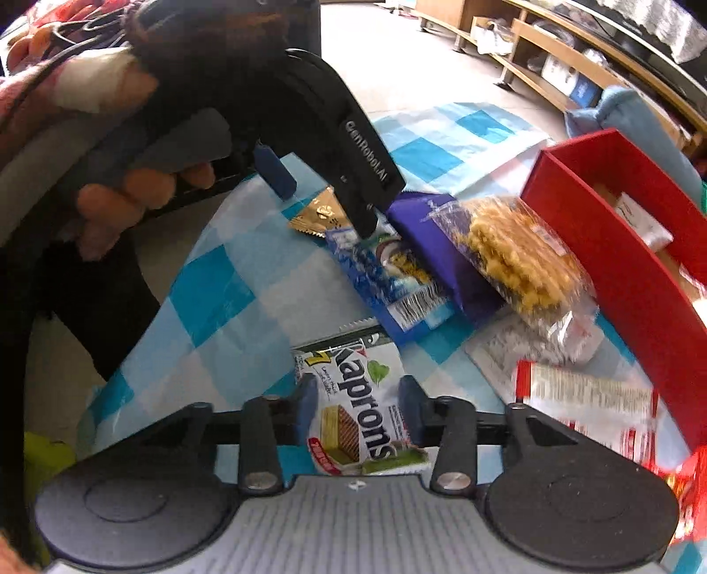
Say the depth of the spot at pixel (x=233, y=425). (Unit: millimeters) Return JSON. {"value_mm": 85}
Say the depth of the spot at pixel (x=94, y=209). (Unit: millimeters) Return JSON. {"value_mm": 88}
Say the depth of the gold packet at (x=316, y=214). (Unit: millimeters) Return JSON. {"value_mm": 228}
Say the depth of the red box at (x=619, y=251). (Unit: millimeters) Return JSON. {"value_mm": 161}
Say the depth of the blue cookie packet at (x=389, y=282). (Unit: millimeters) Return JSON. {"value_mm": 190}
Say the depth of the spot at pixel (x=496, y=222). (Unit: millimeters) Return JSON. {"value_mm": 179}
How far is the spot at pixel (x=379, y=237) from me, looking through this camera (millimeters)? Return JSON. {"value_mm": 202}
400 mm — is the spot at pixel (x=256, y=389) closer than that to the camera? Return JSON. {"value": true}
